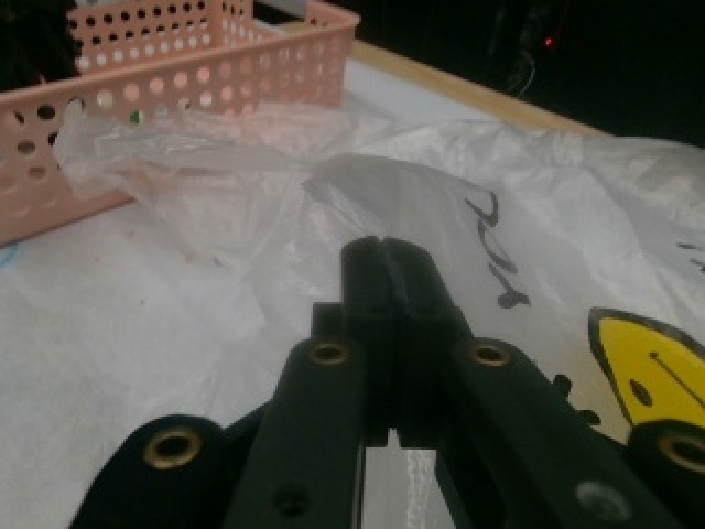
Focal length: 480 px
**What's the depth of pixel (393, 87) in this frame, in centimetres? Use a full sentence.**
Pixel (393, 87) has a depth from the camera of 46.4 centimetres.

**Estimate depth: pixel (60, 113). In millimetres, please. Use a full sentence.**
Relative to the camera, pixel (60, 113) sits at a depth of 240 millimetres.

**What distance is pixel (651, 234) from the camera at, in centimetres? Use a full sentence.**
The z-distance from the camera to pixel (651, 234) is 26.6 centimetres.

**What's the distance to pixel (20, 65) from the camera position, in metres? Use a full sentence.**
Pixel (20, 65) has a depth from the camera of 0.258 metres.

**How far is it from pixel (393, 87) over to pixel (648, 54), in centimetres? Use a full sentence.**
Measured point to point, pixel (393, 87) and pixel (648, 54) are 140.4 centimetres apart.

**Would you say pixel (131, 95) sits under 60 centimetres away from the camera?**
yes

